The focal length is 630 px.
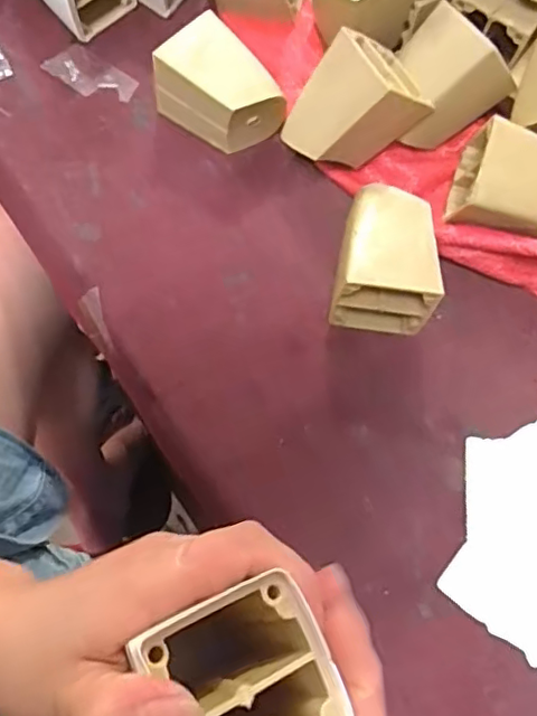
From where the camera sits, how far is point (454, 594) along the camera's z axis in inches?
13.77

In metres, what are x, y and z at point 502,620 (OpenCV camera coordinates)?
(0.122, 0.136, 0.347)

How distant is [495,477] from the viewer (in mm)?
369

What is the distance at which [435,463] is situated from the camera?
37.3cm

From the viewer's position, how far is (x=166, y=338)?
0.386 m

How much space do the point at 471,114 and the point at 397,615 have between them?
1.020 feet

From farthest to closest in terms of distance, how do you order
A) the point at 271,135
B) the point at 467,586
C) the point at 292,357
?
the point at 271,135 > the point at 292,357 > the point at 467,586

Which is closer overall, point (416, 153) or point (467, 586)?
point (467, 586)

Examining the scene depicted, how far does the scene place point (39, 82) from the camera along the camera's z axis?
17.38 inches

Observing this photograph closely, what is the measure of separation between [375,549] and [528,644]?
0.088m

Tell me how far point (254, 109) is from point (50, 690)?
334mm

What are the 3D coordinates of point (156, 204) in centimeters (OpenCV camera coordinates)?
(-7.5, -10.3, 41.4)

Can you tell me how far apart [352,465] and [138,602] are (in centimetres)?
18.4

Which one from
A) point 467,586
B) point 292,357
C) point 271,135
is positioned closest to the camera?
point 467,586

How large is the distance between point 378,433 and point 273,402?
0.210 feet

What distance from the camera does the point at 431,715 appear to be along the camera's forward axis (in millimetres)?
334

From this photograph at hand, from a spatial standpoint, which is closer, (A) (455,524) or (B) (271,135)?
(A) (455,524)

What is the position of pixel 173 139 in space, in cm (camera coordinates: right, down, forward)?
(-6.6, -15.3, 43.2)

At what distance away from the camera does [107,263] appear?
39.9cm

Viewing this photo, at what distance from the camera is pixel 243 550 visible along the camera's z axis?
219 millimetres

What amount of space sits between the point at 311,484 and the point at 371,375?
0.076 metres

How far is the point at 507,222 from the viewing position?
37.4 cm

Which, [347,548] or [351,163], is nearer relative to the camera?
[347,548]
